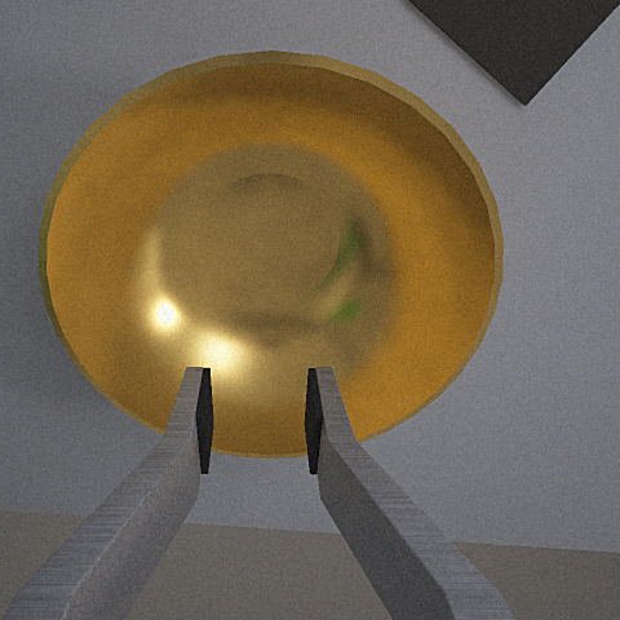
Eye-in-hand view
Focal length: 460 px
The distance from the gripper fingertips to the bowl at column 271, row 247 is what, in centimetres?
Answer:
The bowl at column 271, row 247 is 10.8 centimetres away.
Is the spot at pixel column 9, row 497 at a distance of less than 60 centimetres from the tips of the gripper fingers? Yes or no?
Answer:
Yes
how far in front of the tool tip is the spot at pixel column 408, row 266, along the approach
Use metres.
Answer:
0.088 metres along the approach axis.
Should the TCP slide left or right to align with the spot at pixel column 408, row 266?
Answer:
For the spot at pixel column 408, row 266, it's right.
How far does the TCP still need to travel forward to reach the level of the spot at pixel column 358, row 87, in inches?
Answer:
Close to 2.4 inches.
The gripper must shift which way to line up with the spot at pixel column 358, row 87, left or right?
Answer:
Right, as far as I can tell.
